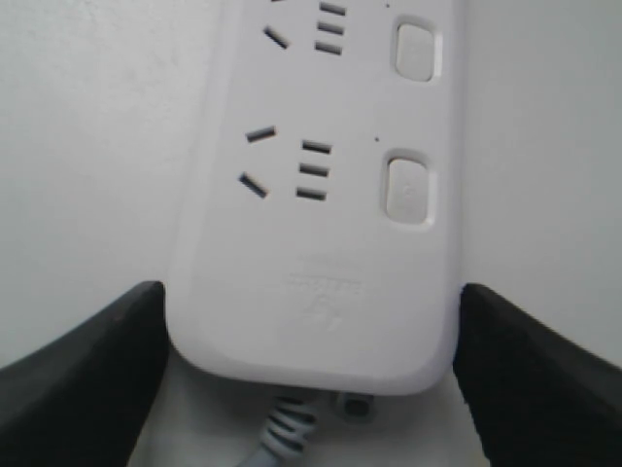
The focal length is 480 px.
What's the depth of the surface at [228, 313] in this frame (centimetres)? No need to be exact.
10 cm
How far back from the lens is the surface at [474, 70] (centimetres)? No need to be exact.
17 cm
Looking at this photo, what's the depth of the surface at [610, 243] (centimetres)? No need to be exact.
16 cm
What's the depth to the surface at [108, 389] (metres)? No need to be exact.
0.09 m
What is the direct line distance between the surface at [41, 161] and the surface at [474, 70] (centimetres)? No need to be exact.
14 cm
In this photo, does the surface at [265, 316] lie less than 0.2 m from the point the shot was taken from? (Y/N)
Y
